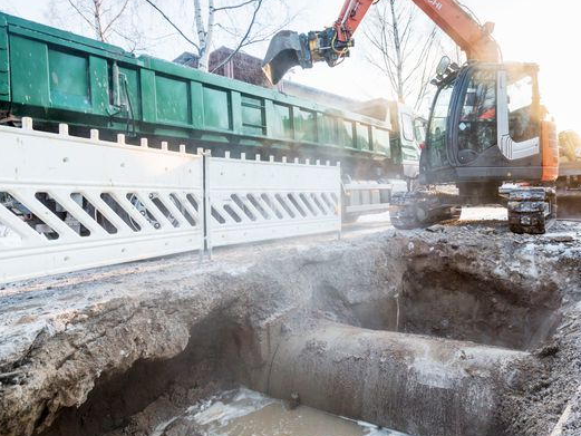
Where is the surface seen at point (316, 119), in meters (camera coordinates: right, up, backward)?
(0.58, 2.14, -7.78)

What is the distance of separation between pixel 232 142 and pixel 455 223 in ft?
15.0

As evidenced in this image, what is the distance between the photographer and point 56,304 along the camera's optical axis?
2.57 m

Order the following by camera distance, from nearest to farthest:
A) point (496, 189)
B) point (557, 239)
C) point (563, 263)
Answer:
point (563, 263), point (557, 239), point (496, 189)

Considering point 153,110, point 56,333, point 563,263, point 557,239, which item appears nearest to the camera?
point 56,333

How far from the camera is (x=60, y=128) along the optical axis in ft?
9.68

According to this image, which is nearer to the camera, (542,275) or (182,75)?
(542,275)

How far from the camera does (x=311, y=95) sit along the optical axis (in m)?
21.2

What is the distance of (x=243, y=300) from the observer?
344cm

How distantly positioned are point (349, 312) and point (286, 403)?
50.9 inches

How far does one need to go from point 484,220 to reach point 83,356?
731cm

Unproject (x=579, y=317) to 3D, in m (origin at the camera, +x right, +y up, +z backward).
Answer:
(2.30, -0.79, -2.71)

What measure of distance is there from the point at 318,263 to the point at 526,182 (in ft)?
15.3

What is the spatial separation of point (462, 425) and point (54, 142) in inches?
142

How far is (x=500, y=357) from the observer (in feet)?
8.50

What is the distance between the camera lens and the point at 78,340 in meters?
2.28

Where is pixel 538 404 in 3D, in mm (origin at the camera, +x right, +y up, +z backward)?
(1573, -1178, -2210)

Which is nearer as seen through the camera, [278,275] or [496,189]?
[278,275]

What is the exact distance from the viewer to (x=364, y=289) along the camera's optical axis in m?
4.25

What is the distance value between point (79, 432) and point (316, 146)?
20.6 ft

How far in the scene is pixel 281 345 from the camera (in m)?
3.42

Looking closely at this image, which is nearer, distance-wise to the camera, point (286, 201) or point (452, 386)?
point (452, 386)

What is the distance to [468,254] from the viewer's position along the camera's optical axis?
4182 millimetres
